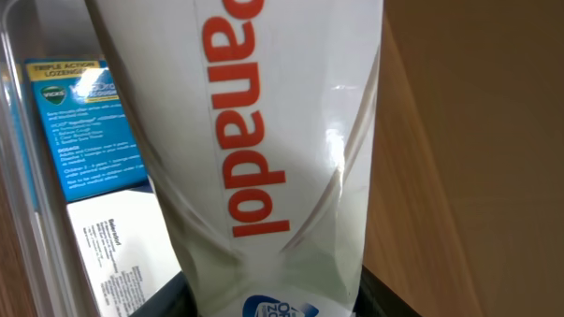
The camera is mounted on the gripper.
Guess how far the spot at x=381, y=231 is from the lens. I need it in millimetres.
341
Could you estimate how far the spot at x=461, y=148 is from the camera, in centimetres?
39.6
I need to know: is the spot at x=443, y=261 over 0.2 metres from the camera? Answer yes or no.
Yes.
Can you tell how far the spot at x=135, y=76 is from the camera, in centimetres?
6.1
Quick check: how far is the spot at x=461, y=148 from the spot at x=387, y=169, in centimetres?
11.3
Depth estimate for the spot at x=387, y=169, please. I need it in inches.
14.6
